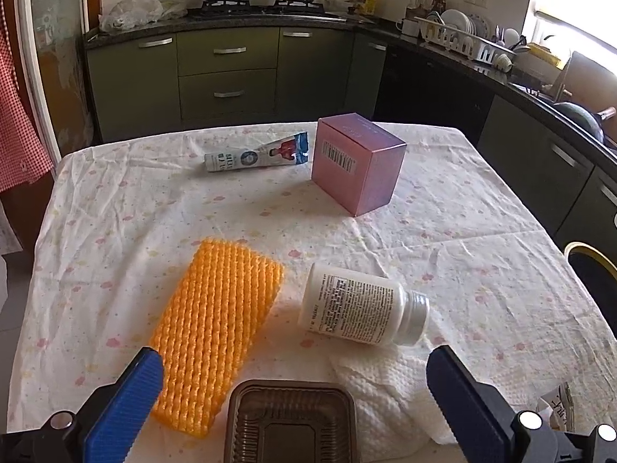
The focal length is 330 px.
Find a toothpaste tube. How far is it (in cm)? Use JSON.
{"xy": [258, 156], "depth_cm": 35.4}
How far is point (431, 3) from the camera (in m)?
1.23
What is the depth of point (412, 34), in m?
1.25
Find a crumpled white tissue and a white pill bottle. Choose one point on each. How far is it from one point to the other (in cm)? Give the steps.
Crumpled white tissue: at (389, 399), depth ≈ 18.5 cm
White pill bottle: at (360, 304), depth ≈ 19.9 cm
Offset across the image ≈ 6.2 cm
Depth offset = 19.9 − 18.5 = 1.4 cm
Total distance = √(offset across the image² + depth offset²) = √(6.2² + 1.4²) = 6.4 cm
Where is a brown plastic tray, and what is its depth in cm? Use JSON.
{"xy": [291, 443], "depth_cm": 17.6}
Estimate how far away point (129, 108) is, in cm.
123.0
